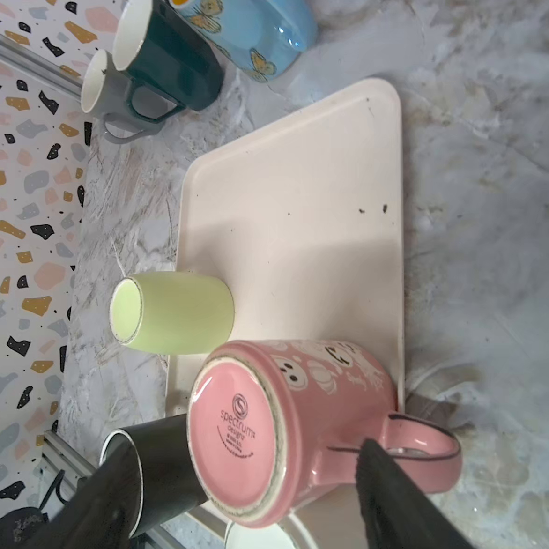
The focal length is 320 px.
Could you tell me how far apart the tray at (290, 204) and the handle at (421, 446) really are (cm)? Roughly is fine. ~21 cm.
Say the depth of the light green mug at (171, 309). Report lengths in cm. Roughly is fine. ~29 cm.
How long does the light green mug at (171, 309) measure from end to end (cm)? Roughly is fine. ~12 cm.
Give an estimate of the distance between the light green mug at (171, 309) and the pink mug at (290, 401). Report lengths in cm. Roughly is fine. ~17 cm.
